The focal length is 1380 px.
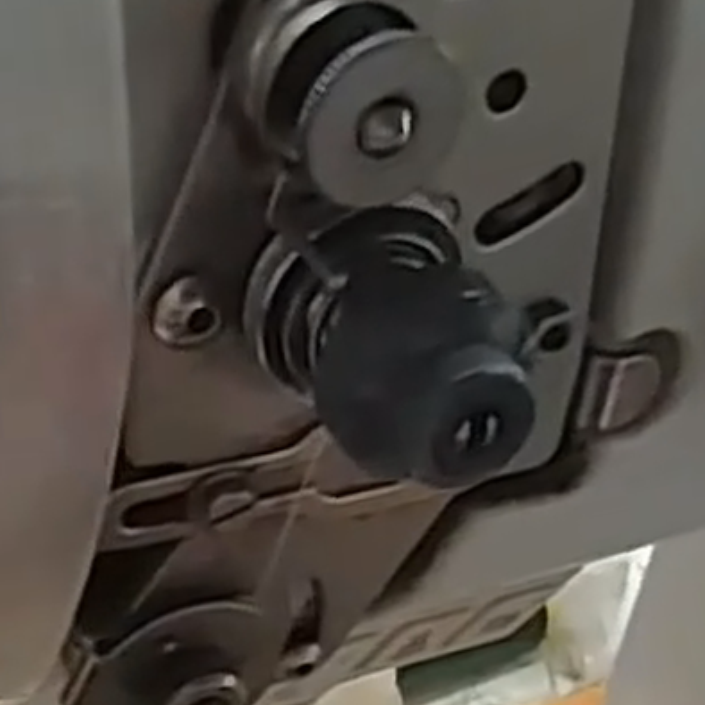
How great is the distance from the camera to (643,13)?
15.9 cm

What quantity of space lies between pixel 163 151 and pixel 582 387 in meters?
0.07

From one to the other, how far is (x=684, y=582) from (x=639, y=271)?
262 mm

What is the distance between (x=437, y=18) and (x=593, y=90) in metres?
0.03

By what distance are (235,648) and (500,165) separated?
0.07 metres

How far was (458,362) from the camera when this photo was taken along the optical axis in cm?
13.6

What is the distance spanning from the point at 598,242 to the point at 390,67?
56 mm

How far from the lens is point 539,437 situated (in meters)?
0.19

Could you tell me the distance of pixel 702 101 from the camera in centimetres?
16.9

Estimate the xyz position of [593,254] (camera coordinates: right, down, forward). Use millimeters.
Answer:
(29, -12, 176)

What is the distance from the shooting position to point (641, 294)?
185 millimetres

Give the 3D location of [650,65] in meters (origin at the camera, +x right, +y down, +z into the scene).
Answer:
(0.033, -0.032, 0.162)

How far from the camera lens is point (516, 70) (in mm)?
154

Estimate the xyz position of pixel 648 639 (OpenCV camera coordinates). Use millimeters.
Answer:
(95, 92, 442)

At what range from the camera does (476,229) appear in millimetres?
164

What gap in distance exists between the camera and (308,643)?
191mm

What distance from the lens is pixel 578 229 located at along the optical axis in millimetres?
172
